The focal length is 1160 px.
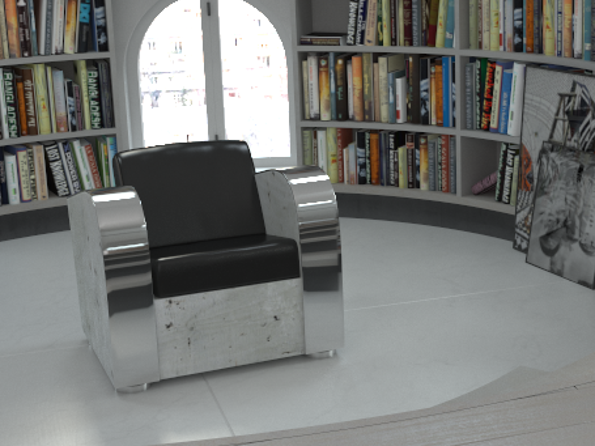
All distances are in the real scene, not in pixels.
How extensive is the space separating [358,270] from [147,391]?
59.3 inches

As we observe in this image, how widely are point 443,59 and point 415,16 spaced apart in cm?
27

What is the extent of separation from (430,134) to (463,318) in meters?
1.64

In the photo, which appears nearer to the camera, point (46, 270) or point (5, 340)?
point (5, 340)

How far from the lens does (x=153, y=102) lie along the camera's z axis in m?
30.5

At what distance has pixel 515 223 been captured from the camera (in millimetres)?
5349

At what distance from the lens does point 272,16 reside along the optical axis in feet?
21.1

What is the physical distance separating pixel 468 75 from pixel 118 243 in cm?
238

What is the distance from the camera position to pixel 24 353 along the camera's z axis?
14.3ft

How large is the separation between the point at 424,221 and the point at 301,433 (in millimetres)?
4054

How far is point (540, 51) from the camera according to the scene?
17.2ft

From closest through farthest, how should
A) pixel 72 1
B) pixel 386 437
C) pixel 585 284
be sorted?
pixel 386 437
pixel 585 284
pixel 72 1

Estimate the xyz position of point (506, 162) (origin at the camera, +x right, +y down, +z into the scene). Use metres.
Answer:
(1.00, -0.29, 5.46)

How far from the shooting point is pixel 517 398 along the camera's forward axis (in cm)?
199

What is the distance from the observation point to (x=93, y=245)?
394 cm

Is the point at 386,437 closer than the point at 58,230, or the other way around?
the point at 386,437

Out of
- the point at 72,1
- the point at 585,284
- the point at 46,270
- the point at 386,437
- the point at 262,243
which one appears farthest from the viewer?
the point at 72,1

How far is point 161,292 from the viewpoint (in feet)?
12.7

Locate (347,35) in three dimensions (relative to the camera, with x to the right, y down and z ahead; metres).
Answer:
(0.25, -0.95, 5.89)

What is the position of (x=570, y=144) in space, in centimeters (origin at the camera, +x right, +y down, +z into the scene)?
(118, -34, 494)

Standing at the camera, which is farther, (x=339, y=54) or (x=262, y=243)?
(x=339, y=54)

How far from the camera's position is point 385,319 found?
451 centimetres

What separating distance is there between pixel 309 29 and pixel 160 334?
2722mm
